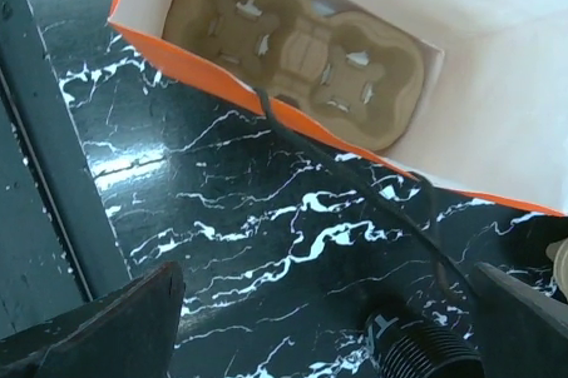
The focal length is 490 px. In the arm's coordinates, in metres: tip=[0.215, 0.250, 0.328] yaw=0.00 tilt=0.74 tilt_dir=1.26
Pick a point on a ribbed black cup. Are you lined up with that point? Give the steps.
Ribbed black cup: pixel (430, 371)
Where the gripper would land if lowered straight down: (233, 166)
Gap right in the image ≈ 0.130 m
Gap up in the image ≈ -0.147 m
Image right, in the arm's axes = (cos(yaw), sin(yaw)) = (cos(0.00), sin(0.00)) = (1.000, 0.000)
Image up, in the arm's axes = (-sin(yaw), cos(yaw)) = (0.000, 1.000)
Move = gap right × image right + gap up × image up = 0.130 × (1.000, 0.000) + (-0.147) × (0.000, 1.000) = (0.130, -0.147) m
Goal = tip + move = (0.215, 0.250) + (0.130, -0.147) = (0.345, 0.103) m
Distance to move = √(0.130² + (-0.147)²) = 0.196 m
Lined up (within 0.02 m)? 0.196 ≥ 0.02, so no
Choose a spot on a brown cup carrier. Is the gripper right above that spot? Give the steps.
Brown cup carrier: pixel (346, 68)
Where the gripper would land if lowered straight down: (233, 166)
Gap right in the image ≈ 0.097 m
Gap up in the image ≈ 0.086 m
Image right, in the arm's axes = (cos(yaw), sin(yaw)) = (cos(0.00), sin(0.00)) = (1.000, 0.000)
Image up, in the arm's axes = (-sin(yaw), cos(yaw)) = (0.000, 1.000)
Move = gap right × image right + gap up × image up = 0.097 × (1.000, 0.000) + 0.086 × (0.000, 1.000) = (0.097, 0.086) m
Goal = tip + move = (0.215, 0.250) + (0.097, 0.086) = (0.312, 0.336) m
Distance to move = √(0.097² + 0.086²) = 0.130 m
Lined up (within 0.02 m)? 0.130 ≥ 0.02, so no
